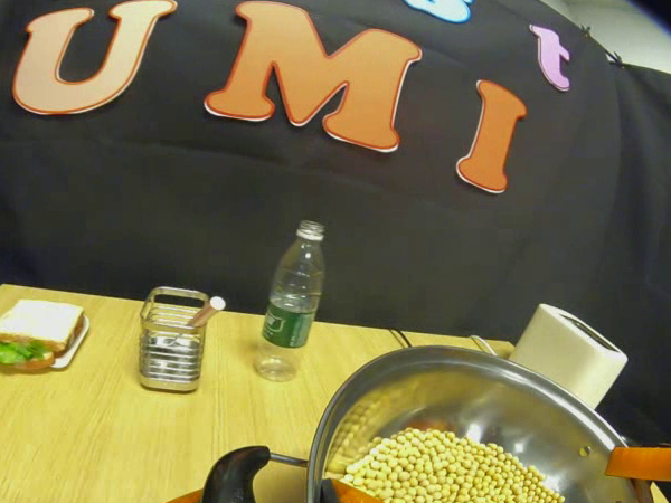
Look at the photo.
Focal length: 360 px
Operator: camera distance: the spot at column 169, row 254 less than the spot at column 63, row 449? Answer in JSON.
Robot: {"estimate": false}
Operator: In this image, is the spot at column 469, row 330 over 2000 mm away from the camera? Answer in JSON.
Robot: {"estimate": false}
Operator: What's the range from the camera to the spot at column 405, row 367 (millimetres)? Answer in JSON.
Robot: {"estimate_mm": 225}
Operator: What distance is there between the spot at column 440, row 277 and the spot at column 63, row 449 (millimetres)? Answer in JSON.
Robot: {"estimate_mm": 772}
